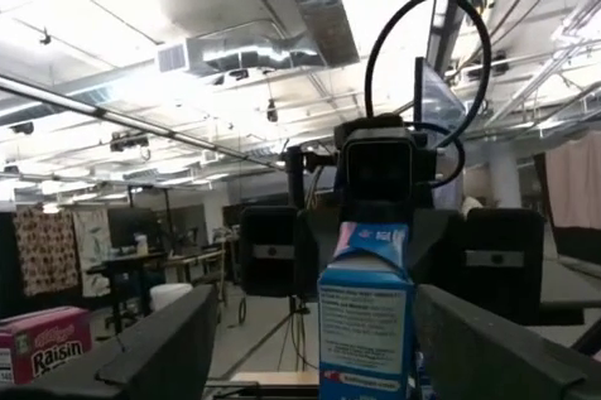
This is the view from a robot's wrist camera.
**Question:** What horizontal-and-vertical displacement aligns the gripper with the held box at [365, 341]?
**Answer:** right: 21 millimetres / down: 33 millimetres

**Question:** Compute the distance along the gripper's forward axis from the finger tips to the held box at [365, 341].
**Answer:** about 29 millimetres

